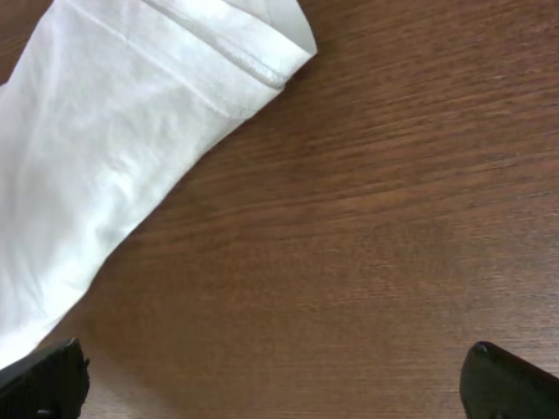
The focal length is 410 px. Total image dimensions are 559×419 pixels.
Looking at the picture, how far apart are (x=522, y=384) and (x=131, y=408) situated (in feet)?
0.71

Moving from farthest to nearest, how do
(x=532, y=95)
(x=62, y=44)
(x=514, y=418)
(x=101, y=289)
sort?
(x=101, y=289) → (x=62, y=44) → (x=532, y=95) → (x=514, y=418)

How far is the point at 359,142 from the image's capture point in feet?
0.56

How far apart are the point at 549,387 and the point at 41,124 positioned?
23.9 cm

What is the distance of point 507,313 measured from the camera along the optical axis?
16.1cm

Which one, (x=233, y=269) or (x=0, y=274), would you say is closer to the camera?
(x=233, y=269)

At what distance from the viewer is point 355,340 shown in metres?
0.18

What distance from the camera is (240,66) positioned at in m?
0.17

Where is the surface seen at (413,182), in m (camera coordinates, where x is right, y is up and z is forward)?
(0.055, 0.011, 0.167)

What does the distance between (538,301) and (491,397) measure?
0.09 metres

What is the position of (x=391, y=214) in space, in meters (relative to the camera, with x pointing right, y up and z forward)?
(0.047, -0.002, 0.171)

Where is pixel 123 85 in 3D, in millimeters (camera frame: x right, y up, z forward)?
(-77, 61, 197)

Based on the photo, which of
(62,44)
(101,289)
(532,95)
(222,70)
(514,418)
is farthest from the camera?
(101,289)

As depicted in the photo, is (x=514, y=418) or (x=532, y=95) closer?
(x=514, y=418)

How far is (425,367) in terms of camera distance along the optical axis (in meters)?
0.17

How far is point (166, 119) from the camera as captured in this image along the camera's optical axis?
0.19 metres

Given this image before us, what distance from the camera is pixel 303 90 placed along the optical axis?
17.8 centimetres

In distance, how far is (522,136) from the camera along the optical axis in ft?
0.50

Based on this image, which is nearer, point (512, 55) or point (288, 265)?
point (512, 55)

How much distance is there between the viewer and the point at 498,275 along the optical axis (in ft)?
0.53

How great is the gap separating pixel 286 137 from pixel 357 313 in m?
0.09

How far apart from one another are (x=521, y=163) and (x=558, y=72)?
1.36 inches

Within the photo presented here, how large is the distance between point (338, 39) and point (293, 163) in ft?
0.18
